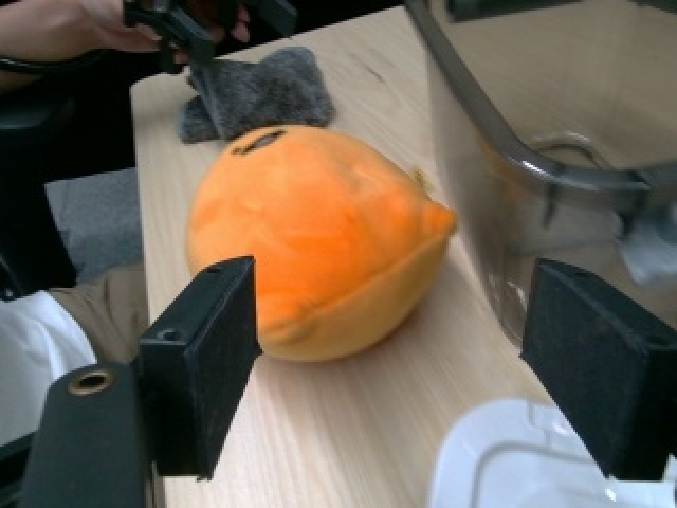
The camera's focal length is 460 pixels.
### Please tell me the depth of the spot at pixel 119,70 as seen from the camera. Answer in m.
1.144

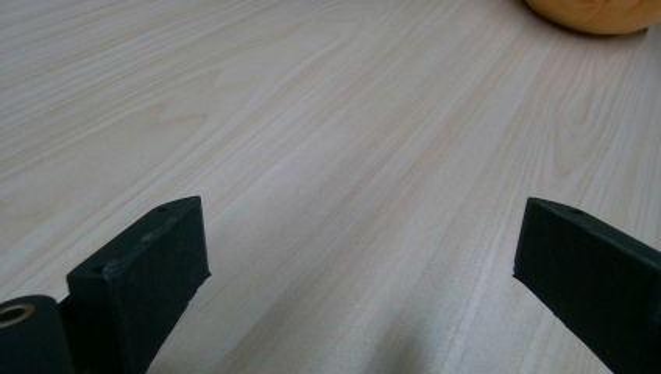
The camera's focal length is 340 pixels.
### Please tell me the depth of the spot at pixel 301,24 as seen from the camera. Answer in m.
0.236

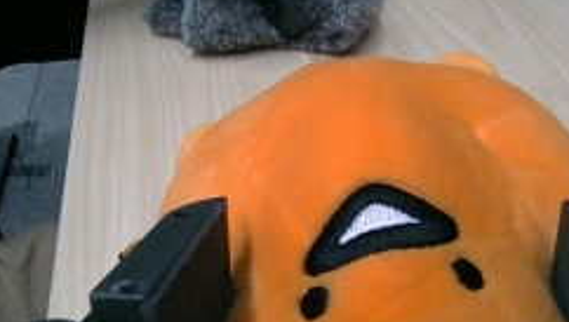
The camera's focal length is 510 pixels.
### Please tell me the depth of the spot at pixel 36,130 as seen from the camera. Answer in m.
1.442

